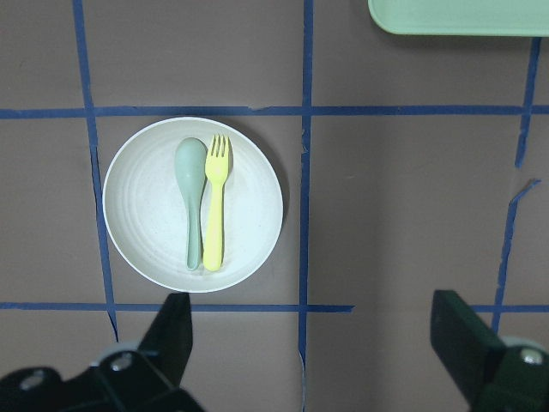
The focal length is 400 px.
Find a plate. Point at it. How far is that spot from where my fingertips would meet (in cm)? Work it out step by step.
Where the fingertips would meet: pixel (310, 302), depth: about 15.9 cm
Plate: pixel (143, 206), depth: about 46.5 cm
Ahead = object depth - fingertip depth = 46.5 - 15.9 = 30.6 cm
Right of the fingertips: about -17.1 cm
Down from the fingertips: about -3.6 cm
Distance = sqrt(ahead^2 + right^2 + down^2) = sqrt(30.6^2 + (-17.1)^2 + (-3.6)^2) = 35.2 cm
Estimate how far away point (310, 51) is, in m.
0.424
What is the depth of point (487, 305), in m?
0.491
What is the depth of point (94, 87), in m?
0.436
